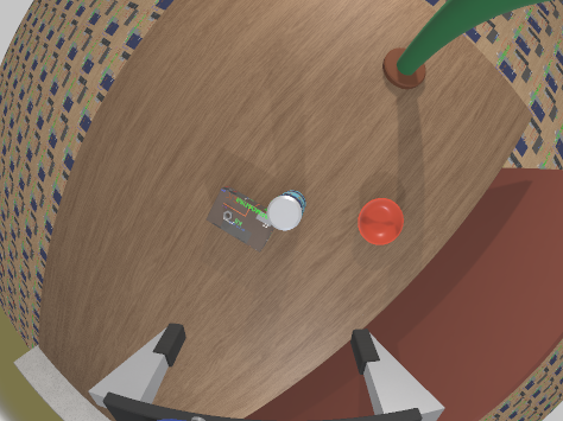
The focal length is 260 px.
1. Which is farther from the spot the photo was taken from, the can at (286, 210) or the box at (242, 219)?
the box
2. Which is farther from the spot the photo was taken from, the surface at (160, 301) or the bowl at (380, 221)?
the surface at (160, 301)
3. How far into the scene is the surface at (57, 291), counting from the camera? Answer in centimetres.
68.1 cm
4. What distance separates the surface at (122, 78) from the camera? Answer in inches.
21.0 in
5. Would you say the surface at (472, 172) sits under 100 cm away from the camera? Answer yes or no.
yes
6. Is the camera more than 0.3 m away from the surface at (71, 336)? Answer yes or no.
yes
